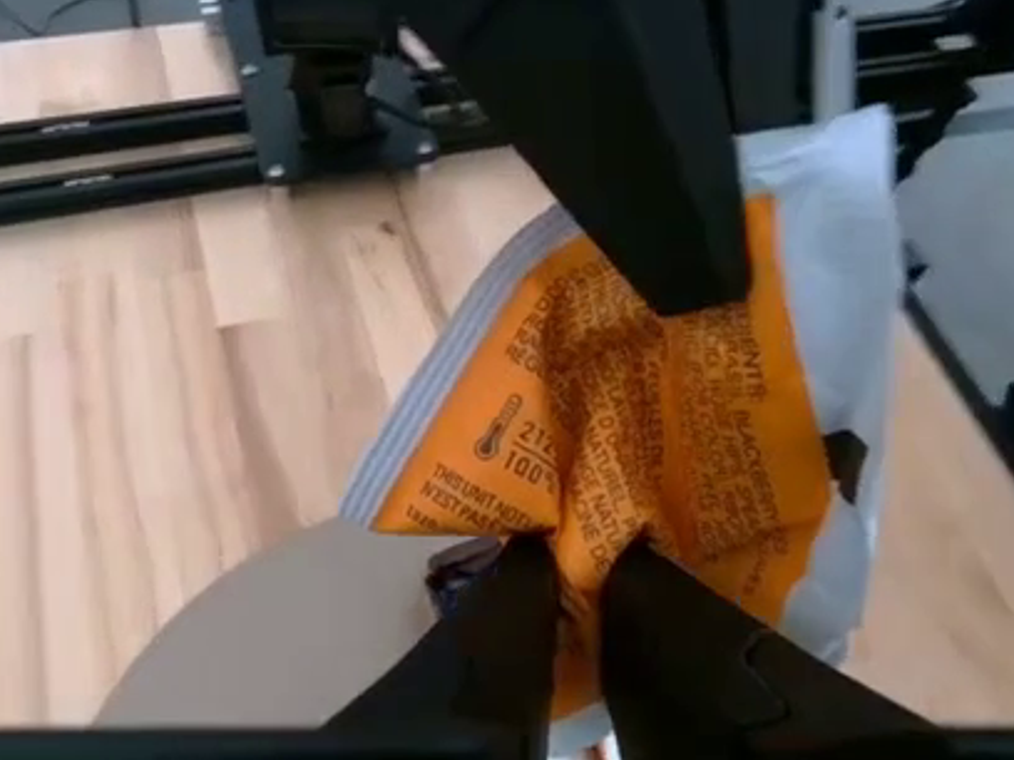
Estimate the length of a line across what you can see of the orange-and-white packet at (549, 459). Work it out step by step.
True size ~ 6.8 cm
Edges: (343, 512), (885, 373)
Size in the image = sqrt((885 - 343)**2 + (512 - 373)**2) = 560 px
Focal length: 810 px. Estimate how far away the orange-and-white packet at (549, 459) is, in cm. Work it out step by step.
Depth = focal length * true size / size in the image = 810 * 6.8 / 560 = 9.8 cm
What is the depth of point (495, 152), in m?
0.617
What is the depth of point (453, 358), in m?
0.098
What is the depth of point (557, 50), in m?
0.078
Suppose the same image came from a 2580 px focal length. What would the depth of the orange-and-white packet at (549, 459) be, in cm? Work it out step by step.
Depth = focal length * true size / size in the image = 2580 * 6.8 / 560 = 31.3 cm
